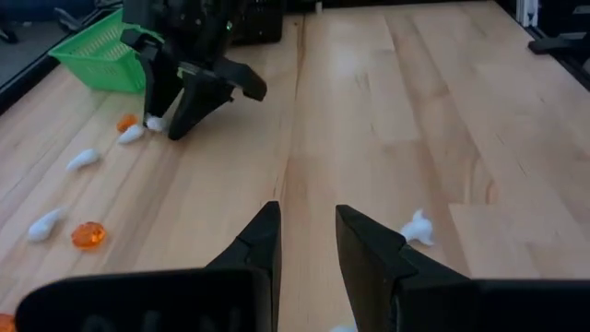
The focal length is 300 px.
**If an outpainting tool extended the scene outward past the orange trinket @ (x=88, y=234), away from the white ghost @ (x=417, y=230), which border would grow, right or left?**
left

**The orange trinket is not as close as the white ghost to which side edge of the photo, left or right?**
right

